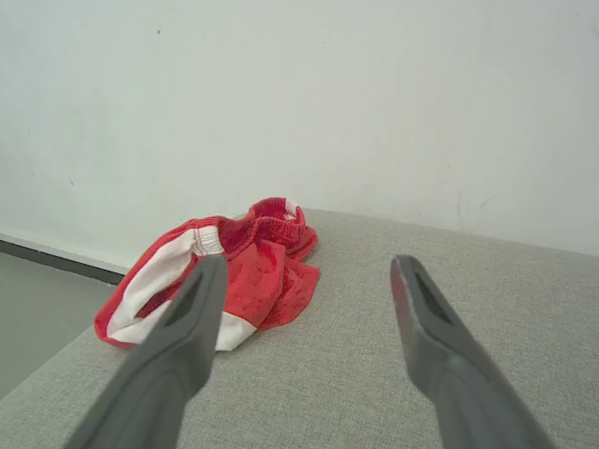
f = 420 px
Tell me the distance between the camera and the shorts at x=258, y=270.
0.360m.
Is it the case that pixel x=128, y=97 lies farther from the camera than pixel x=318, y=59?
Yes.
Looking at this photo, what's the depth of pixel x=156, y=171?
0.889m.
